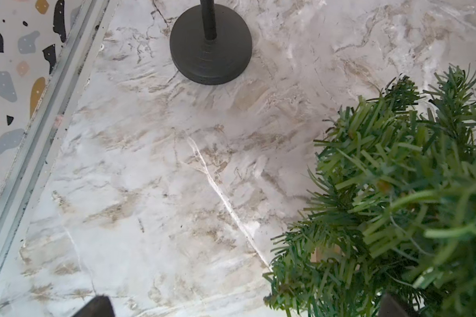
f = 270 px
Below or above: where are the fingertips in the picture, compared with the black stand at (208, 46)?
below
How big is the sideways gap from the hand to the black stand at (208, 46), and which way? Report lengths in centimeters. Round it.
left 5
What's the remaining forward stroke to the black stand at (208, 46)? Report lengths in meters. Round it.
0.33
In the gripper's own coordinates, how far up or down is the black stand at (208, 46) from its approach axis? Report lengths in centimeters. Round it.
up 4
